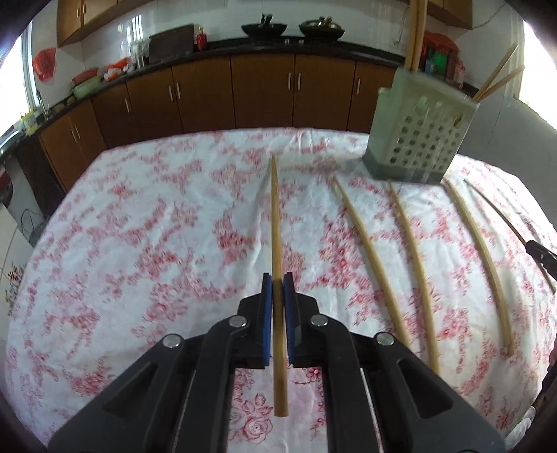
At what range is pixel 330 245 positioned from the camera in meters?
0.18

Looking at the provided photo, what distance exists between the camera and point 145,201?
0.696ft

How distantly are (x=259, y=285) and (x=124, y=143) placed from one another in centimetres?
176.6

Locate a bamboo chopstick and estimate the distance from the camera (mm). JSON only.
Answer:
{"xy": [275, 216], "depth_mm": 188}

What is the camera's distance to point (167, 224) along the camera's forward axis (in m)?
0.19

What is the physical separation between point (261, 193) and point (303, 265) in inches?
3.63

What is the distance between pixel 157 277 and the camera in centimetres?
15.2

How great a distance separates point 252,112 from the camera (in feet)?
3.97

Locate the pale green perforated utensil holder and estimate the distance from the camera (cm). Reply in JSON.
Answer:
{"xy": [422, 139], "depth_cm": 19.4}

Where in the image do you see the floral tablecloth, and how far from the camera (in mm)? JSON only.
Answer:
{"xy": [139, 244], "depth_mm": 173}

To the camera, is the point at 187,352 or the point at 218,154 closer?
the point at 187,352

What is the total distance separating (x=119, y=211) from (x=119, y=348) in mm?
160

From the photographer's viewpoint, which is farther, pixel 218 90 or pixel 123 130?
pixel 123 130

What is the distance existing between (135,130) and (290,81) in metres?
1.14

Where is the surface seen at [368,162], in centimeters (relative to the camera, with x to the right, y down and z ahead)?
(12.0, -8.6, 25.6)

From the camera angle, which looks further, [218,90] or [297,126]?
[297,126]

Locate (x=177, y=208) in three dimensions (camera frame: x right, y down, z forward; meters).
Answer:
(-0.103, -0.020, 0.204)

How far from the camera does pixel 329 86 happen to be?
3.547ft

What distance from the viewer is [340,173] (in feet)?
0.81

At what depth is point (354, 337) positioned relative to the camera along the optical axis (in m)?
0.07
